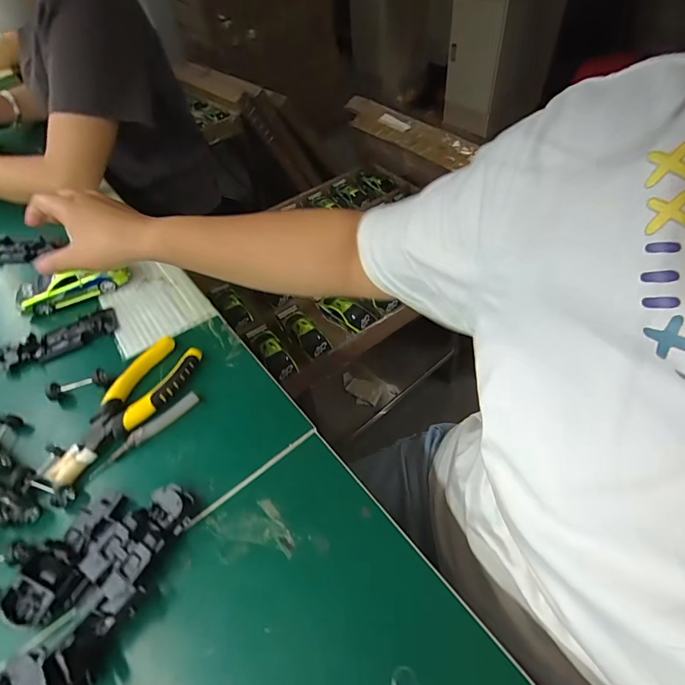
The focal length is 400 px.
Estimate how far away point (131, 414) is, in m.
0.387
